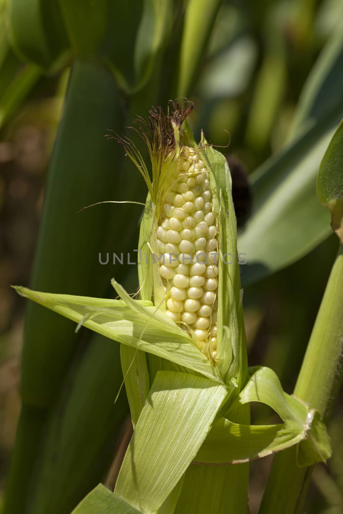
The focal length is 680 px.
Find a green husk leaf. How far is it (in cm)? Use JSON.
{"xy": [228, 275], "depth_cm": 44.3}
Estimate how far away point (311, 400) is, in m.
0.493
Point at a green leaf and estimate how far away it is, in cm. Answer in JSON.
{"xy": [70, 226], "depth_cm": 59.4}
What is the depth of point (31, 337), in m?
0.615
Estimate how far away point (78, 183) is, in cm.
59.0
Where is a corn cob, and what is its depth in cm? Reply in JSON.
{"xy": [180, 225], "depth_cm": 44.1}
